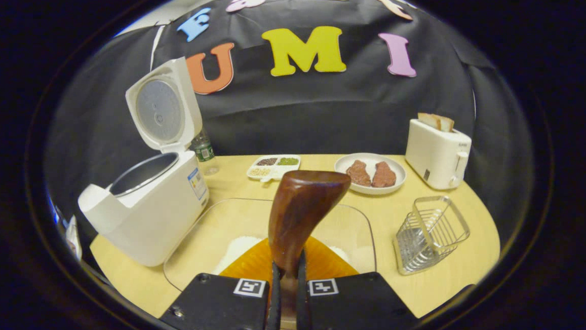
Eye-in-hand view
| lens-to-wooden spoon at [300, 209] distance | 0.071m |
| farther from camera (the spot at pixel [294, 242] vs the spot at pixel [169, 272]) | the spot at pixel [169, 272] |
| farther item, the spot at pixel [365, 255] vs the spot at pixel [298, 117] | the spot at pixel [298, 117] |
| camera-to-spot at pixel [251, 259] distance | 0.094m |
